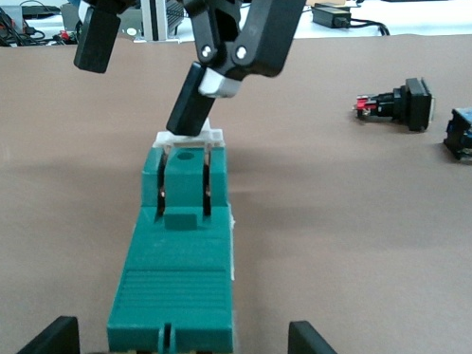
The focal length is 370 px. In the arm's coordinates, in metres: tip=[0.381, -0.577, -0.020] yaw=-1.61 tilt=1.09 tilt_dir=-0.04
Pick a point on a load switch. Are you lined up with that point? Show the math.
Load switch: at (176, 278)
Going straight down, the gripper lands at: (184, 335)
Offset right in the picture ~ -0.001 m
Offset up in the picture ~ -0.007 m (as if seen from straight overhead; perspective puts the point's pixel above the landing spot)
Picture right, in the arm's axes = (cos(yaw), sin(yaw)) = (cos(-1.61), sin(-1.61)) = (-0.039, -0.999)
Picture up, in the arm's axes = (-sin(yaw), cos(yaw)) = (0.999, -0.039)
Move = offset right * picture right + offset up * picture up = -0.001 * (-0.039, -0.999) + (-0.007) * (0.999, -0.039) = (-0.007, 0.001) m
New position = tip + move = (0.381, -0.577) + (-0.007, 0.001) = (0.374, -0.576) m
Length of the move = sqrt((-0.007)**2 + 0.001**2) = 0.007 m
Lined up (within 0.02 m)? 0.007 < 0.02, so yes
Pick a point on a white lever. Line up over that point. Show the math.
White lever: at (189, 138)
Going straight down, the gripper lands at: (184, 335)
Offset right in the picture ~ 0.003 m
Offset up in the picture ~ 0.083 m
Picture right, in the arm's axes = (cos(yaw), sin(yaw)) = (cos(-1.61), sin(-1.61)) = (-0.039, -0.999)
Picture up, in the arm's axes = (-sin(yaw), cos(yaw)) = (0.999, -0.039)
Move = offset right * picture right + offset up * picture up = 0.003 * (-0.039, -0.999) + 0.083 * (0.999, -0.039) = (0.083, -0.006) m
New position = tip + move = (0.381, -0.577) + (0.083, -0.006) = (0.464, -0.583) m
Length of the move = sqrt(0.083**2 + (-0.006)**2) = 0.083 m
Lined up before the move (within 0.02 m)? 0.083 >= 0.02, so no
